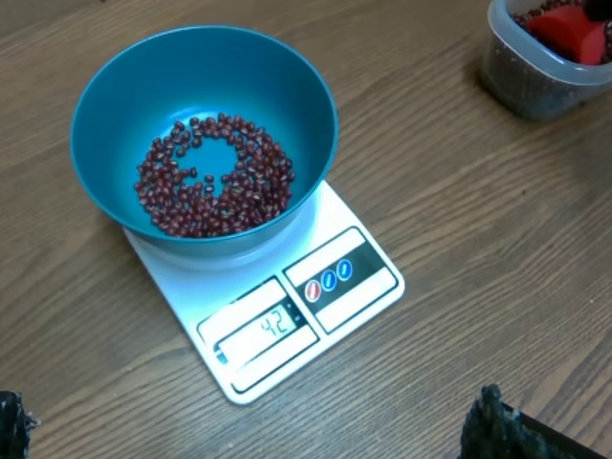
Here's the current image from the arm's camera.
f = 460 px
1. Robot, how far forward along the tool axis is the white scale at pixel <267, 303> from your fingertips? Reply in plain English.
About 208 mm, forward only.
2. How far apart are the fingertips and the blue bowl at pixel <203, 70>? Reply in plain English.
About 307 mm straight-line.
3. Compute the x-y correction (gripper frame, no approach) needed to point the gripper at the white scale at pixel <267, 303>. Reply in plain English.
To line the gripper up with the white scale at pixel <267, 303> in its own frame, it should move 12 mm to the right and 102 mm down.
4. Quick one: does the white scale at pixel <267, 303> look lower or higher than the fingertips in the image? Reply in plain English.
In the image, the white scale at pixel <267, 303> appears higher than the fingertips.
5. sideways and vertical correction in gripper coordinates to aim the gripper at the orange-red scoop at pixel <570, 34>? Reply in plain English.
Shift 251 mm to the right and 70 mm up.
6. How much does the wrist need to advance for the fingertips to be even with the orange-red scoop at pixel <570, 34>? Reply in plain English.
About 329 mm along the axis.
